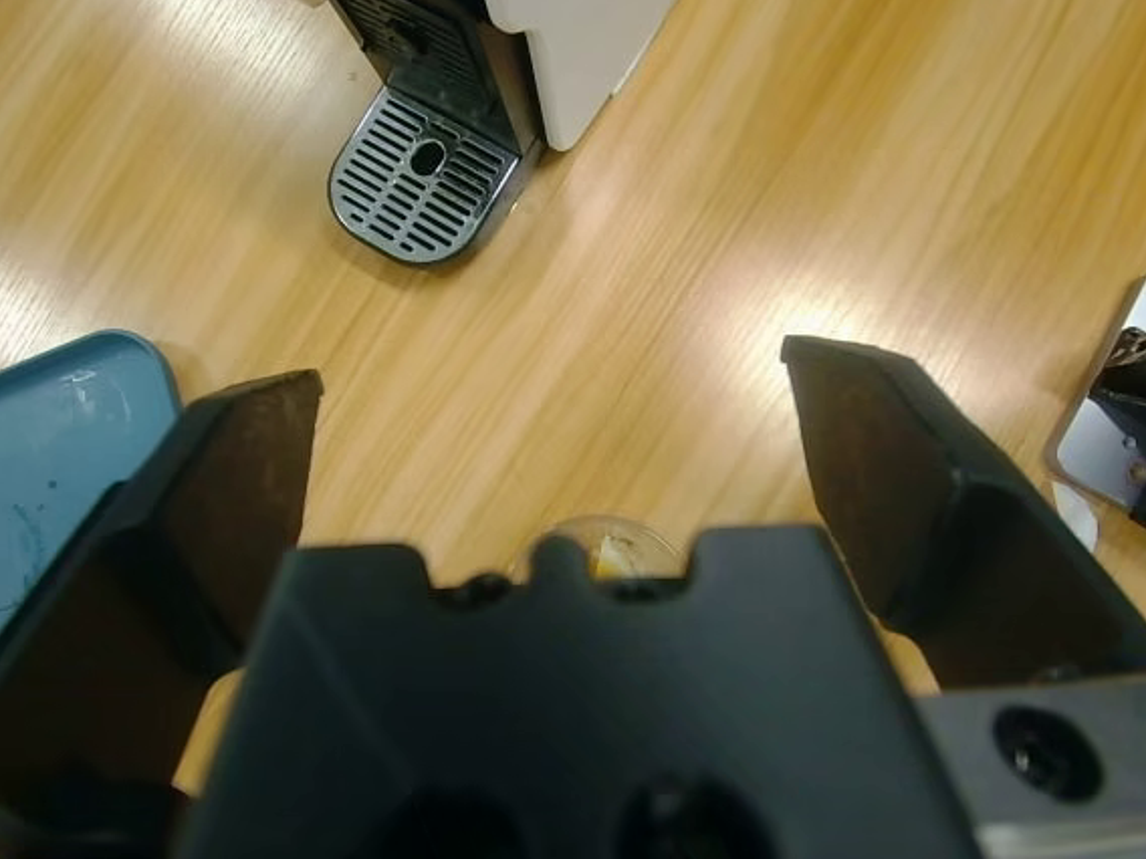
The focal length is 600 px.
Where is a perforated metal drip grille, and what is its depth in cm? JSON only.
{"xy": [416, 182], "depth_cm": 29.4}
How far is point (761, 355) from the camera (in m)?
0.292
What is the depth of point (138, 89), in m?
0.346
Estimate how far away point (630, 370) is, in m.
0.298
